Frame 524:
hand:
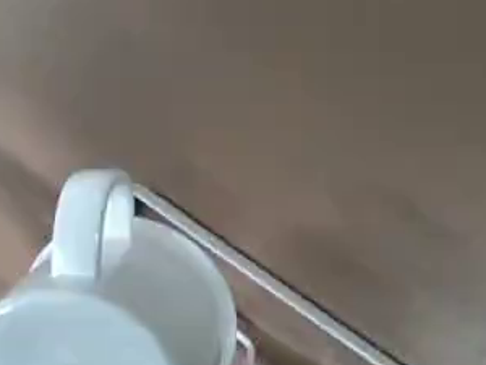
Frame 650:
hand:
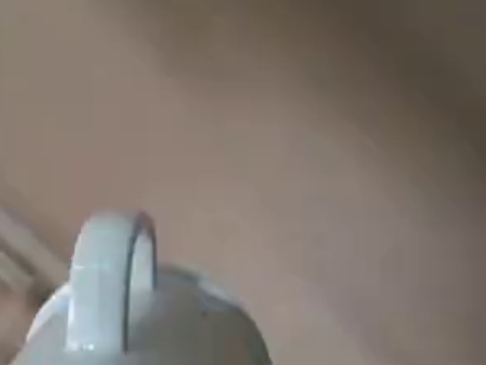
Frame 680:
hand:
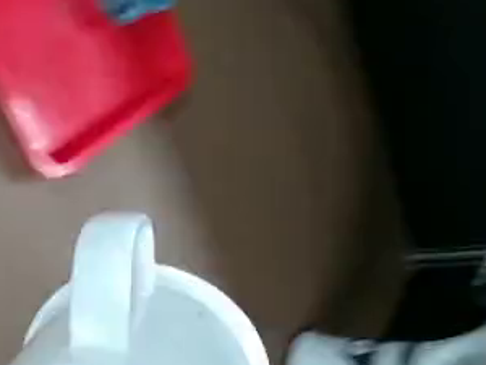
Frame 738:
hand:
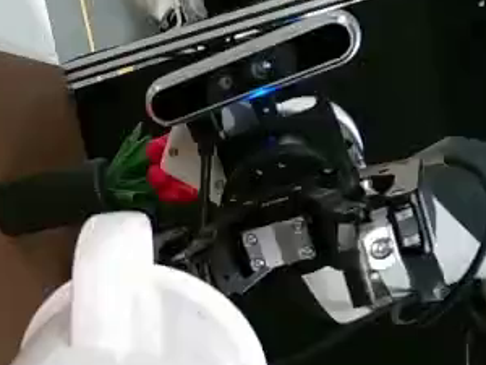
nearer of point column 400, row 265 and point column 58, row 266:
point column 400, row 265
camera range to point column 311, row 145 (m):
0.34
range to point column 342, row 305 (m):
0.38
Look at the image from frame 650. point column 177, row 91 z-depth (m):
0.46
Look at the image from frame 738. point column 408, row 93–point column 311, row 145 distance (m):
0.97
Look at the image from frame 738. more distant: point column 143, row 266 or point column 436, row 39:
point column 436, row 39
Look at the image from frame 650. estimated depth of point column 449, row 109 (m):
0.46
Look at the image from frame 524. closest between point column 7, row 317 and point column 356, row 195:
point column 7, row 317
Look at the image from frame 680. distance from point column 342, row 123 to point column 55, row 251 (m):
0.82
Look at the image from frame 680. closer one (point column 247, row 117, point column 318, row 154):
point column 247, row 117
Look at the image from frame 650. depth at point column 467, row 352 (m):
0.49
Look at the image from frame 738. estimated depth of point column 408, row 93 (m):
1.26
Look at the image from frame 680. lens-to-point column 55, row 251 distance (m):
0.66
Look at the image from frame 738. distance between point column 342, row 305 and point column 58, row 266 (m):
0.87
